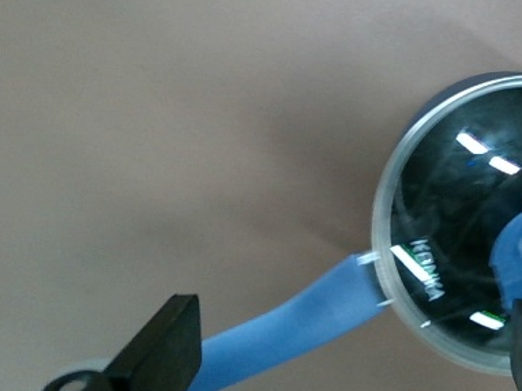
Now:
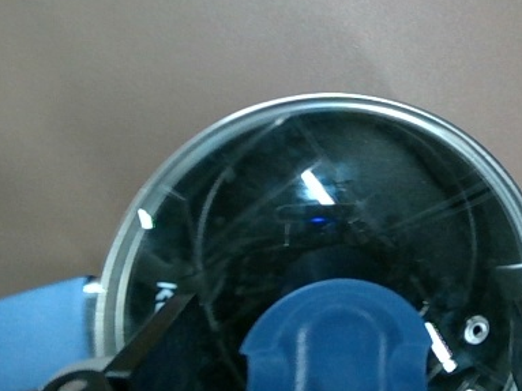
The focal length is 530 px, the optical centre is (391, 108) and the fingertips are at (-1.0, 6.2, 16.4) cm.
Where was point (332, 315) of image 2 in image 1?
out of view
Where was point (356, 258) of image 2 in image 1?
out of view
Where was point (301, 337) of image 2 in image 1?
out of view
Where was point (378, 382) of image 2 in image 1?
out of view
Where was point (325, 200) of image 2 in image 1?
[495, 155]
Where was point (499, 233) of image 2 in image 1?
out of view
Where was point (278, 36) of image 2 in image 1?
[403, 44]
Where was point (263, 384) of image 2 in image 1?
[510, 279]
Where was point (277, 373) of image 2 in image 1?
[516, 271]
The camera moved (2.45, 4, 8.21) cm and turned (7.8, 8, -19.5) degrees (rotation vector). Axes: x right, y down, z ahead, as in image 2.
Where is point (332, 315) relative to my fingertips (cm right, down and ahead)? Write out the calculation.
In image 1: out of view, so can't triangulate
Depth ≈ 15.9 cm
Right of the camera = (x - centre x) × depth / focal length = (332 - 391) × 15.9 / 530 = -1.8 cm
Down from the camera = (y - centre y) × depth / focal length = (315 - 108) × 15.9 / 530 = 6.2 cm
Offset = (right, down, depth) - fingertips = (-1.8, 6.2, 15.9) - (-1.0, 6.2, 16.4) = (-0.8, 0.0, -0.5) cm
Would the fingertips close on that exact spot? yes
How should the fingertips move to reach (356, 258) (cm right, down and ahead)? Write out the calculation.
In image 1: out of view, so can't triangulate
Depth ≈ 19.9 cm
Right of the camera = (x - centre x) × depth / focal length = (356 - 391) × 19.9 / 530 = -1.3 cm
Down from the camera = (y - centre y) × depth / focal length = (258 - 108) × 19.9 / 530 = 5.6 cm
Offset = (right, down, depth) - fingertips = (-1.3, 5.6, 19.9) - (-1.0, 6.2, 16.4) = (-0.3, -0.6, 3.5) cm
Would the fingertips close on that exact spot? no
